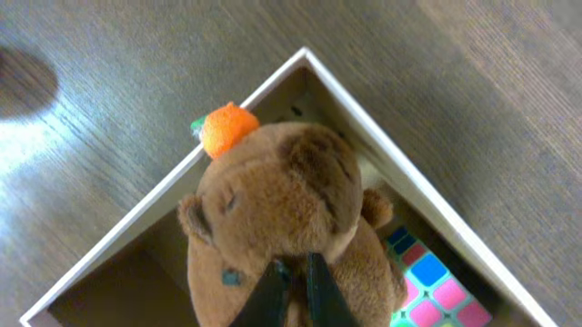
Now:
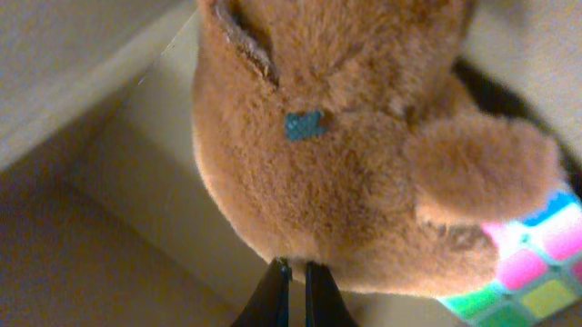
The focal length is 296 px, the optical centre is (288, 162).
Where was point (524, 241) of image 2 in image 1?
[424, 295]
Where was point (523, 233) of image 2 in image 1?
[423, 290]
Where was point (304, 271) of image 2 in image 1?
on the gripper
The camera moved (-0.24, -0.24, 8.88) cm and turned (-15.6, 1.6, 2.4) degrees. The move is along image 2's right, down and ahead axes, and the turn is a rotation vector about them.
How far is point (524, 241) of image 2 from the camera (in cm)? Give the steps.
In image 1: (424, 295)
Lens distortion: small
Without the rotation = (424, 295) rotated by (15.6, -1.6, -2.4) degrees = (408, 201)
Parallax in x = 408 − 524 = -116 px
Pixels from centre = 408 − 288 = 120 px
Depth = (focal length × move right − pixels from centre × move ahead) / parallax = (296 × (-0.24) − 120 × 8.88) / (-116) = (-71.04 − 1065.6) / (-116) = -1136.64 / (-116) = 9.8 cm
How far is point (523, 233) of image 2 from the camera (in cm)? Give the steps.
In image 1: (423, 290)
Lens distortion: small
Without the rotation = (423, 290) rotated by (15.6, -1.6, -2.4) degrees = (407, 197)
Parallax in x = 407 − 523 = -116 px
Pixels from centre = 407 − 288 = 119 px
Depth = (focal length × move right − pixels from centre × move ahead) / parallax = (296 × (-0.24) − 119 × 8.88) / (-116) = (-71.04 − 1056.72) / (-116) = -1127.76 / (-116) = 9.7 cm
